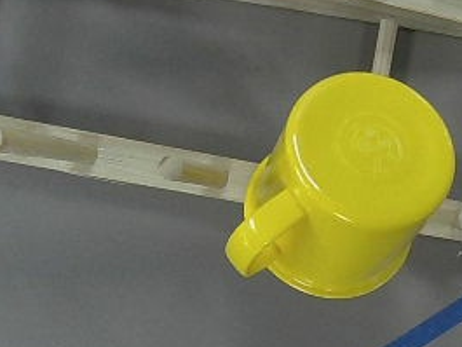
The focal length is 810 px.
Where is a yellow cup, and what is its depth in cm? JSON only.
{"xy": [356, 173], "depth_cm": 29.2}
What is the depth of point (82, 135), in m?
0.345
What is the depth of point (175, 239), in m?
0.407
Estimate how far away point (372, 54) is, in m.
0.406
